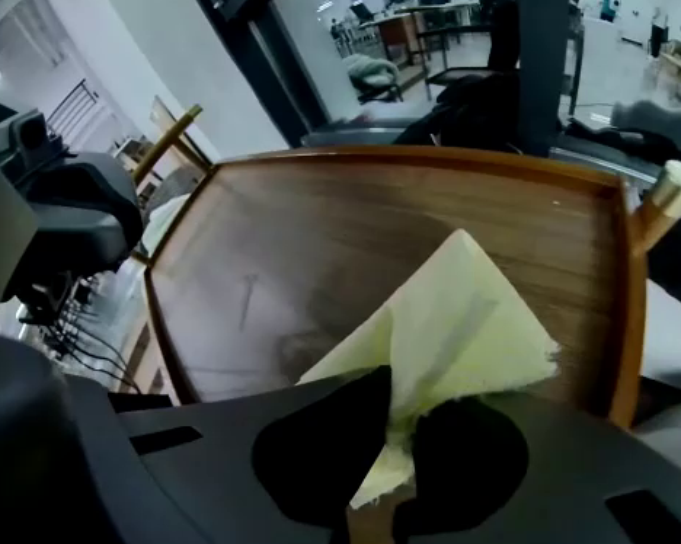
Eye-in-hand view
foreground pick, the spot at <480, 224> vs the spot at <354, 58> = The spot at <480, 224>.
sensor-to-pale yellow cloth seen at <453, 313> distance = 0.096 meters.
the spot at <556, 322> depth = 0.072 meters.
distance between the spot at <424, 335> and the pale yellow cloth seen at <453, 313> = 0.018 meters.
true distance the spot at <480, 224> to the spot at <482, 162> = 0.053 meters.
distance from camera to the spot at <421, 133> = 0.397 meters.
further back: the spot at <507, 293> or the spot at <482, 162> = The spot at <482, 162>.
